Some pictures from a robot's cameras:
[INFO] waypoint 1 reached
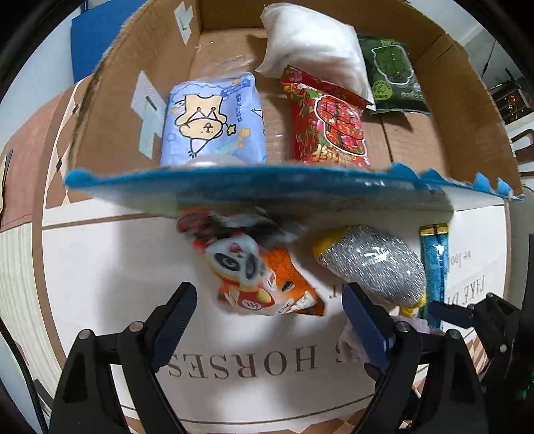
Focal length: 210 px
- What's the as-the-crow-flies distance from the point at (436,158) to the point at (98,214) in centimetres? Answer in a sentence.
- The real-world distance between the point at (436,158) and the point at (98,214) is approximately 35.8 centimetres.
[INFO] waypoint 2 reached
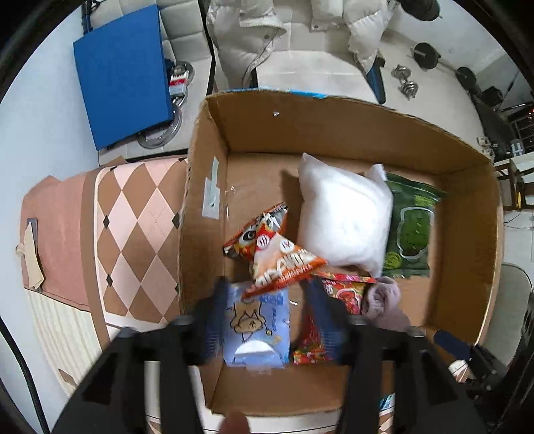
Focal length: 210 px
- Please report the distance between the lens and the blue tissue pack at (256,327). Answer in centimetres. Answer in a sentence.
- Measured from the camera, the blue tissue pack at (256,327) is 18.6 centimetres away.
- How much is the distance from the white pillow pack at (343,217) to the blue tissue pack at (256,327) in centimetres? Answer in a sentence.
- The Euclidean distance from the white pillow pack at (343,217) to the blue tissue pack at (256,327) measures 13.2 centimetres.
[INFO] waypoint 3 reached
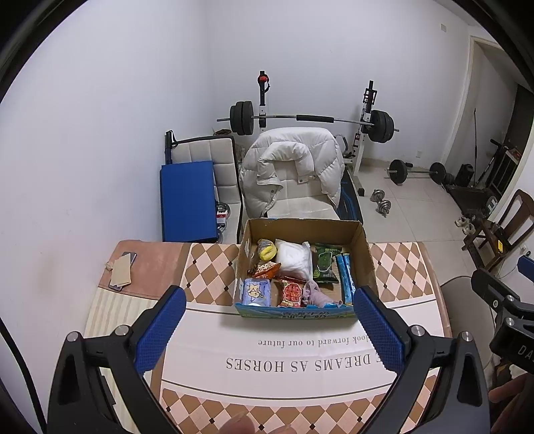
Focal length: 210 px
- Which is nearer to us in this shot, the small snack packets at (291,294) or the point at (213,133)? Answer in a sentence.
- The small snack packets at (291,294) and the point at (213,133) differ in depth, and the closer of them is the small snack packets at (291,294).
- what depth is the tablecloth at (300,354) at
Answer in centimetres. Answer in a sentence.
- From the viewpoint of this photo, the tablecloth at (300,354) is 41.8 centimetres away.
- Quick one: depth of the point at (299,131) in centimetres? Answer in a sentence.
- The z-distance from the camera to the point at (299,131) is 97.7 centimetres.
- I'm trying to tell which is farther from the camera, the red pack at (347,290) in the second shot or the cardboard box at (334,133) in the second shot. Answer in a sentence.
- Of the red pack at (347,290) in the second shot and the cardboard box at (334,133) in the second shot, the camera is farther from the red pack.
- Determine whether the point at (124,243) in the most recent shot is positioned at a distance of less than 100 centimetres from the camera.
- Yes
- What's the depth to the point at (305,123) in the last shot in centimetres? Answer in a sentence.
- The point at (305,123) in the last shot has a depth from the camera of 178.8 centimetres.
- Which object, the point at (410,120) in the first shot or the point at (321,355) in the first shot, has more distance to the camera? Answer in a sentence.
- Of the pair the point at (410,120) in the first shot and the point at (321,355) in the first shot, the one farther out is the point at (410,120) in the first shot.
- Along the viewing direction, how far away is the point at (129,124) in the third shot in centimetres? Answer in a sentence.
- From where the picture was taken, the point at (129,124) in the third shot is about 63.3 centimetres away.
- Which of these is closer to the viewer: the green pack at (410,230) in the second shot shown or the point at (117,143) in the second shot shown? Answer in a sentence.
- Comparing the green pack at (410,230) in the second shot shown with the point at (117,143) in the second shot shown, the nearer to the camera is the green pack at (410,230) in the second shot shown.
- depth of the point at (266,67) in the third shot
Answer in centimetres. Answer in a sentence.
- The camera is separated from the point at (266,67) in the third shot by 143.8 centimetres.
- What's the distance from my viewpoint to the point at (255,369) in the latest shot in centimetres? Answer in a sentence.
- Relative to the camera, the point at (255,369) in the latest shot sits at a depth of 39.7 centimetres.
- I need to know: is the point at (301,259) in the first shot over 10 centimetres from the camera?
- Yes
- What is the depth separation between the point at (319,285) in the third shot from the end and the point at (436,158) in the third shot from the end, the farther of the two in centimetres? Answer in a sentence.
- The extra depth of the point at (436,158) in the third shot from the end over the point at (319,285) in the third shot from the end is 2.7 centimetres.
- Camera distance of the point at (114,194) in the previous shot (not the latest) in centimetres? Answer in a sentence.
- The depth at the point at (114,194) in the previous shot (not the latest) is 21.3 centimetres.
